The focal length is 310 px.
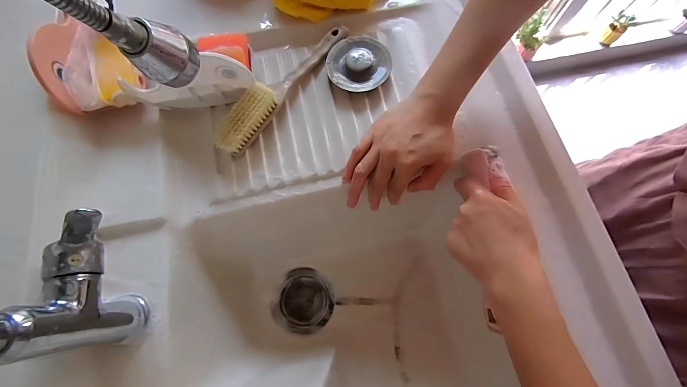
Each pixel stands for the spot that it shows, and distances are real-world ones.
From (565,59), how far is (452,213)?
1360 mm

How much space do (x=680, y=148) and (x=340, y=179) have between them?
428 millimetres

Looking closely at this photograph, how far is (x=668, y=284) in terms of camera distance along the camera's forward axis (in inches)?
15.61

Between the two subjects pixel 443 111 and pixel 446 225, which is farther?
pixel 446 225

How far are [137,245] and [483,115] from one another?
1.448 feet

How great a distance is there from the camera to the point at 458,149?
37.8 centimetres

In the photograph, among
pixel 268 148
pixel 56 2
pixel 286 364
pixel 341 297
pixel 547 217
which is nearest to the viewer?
pixel 56 2

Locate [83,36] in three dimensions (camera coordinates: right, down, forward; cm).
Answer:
(-31.9, -19.2, 37.5)

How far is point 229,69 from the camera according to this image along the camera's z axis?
35.3 centimetres

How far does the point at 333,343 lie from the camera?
0.507m

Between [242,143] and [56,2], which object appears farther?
[242,143]

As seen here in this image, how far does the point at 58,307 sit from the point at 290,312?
0.376 m

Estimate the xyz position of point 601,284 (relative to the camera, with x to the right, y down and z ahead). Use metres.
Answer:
(0.265, 0.093, 0.314)

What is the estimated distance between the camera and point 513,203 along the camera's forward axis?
32.3 centimetres

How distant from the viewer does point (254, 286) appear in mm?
515

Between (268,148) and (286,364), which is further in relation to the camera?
(286,364)

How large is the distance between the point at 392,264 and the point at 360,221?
0.093 meters

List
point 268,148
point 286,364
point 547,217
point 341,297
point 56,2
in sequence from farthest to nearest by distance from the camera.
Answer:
1. point 341,297
2. point 286,364
3. point 268,148
4. point 547,217
5. point 56,2

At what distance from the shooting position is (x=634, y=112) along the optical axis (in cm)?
186.0

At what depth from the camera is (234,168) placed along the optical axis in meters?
0.380

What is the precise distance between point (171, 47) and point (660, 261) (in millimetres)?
603

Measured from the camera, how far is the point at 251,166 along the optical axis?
0.379 m

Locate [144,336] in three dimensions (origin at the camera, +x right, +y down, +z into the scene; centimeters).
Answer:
(-20.9, 15.0, 32.1)
